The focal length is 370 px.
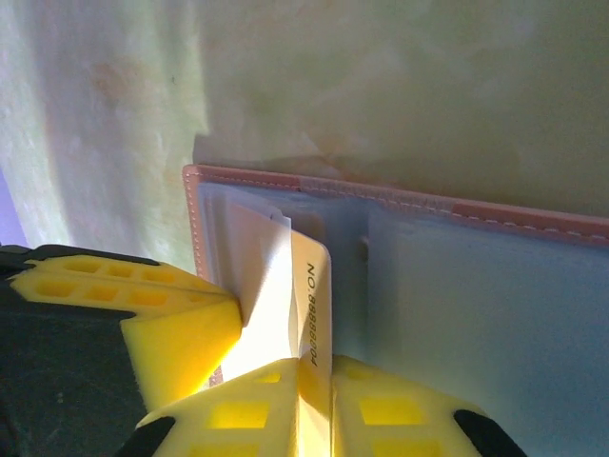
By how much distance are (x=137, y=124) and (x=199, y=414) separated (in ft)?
0.438

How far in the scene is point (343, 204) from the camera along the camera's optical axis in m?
0.091

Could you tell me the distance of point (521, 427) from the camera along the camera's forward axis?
0.076 metres

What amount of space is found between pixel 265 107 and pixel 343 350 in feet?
0.234

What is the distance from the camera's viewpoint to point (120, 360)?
9.4 cm

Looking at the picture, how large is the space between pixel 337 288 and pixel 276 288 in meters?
0.018

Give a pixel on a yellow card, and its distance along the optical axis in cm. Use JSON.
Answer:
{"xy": [309, 285], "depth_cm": 8.6}

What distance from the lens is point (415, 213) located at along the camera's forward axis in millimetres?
80

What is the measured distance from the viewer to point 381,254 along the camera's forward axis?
0.087 meters

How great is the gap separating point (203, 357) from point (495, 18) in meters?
0.109

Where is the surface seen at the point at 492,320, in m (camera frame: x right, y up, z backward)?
(0.037, -0.018, -0.074)

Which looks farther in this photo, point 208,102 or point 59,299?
point 208,102

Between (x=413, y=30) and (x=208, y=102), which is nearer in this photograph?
(x=413, y=30)

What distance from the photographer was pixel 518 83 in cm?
6.1

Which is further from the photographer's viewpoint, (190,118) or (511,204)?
(190,118)

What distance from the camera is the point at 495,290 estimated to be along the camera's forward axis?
72 mm

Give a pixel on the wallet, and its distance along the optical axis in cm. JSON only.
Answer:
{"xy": [477, 285], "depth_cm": 7.4}

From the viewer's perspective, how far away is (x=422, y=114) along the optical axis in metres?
0.073

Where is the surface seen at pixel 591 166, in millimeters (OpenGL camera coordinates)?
(45, 10, -57)
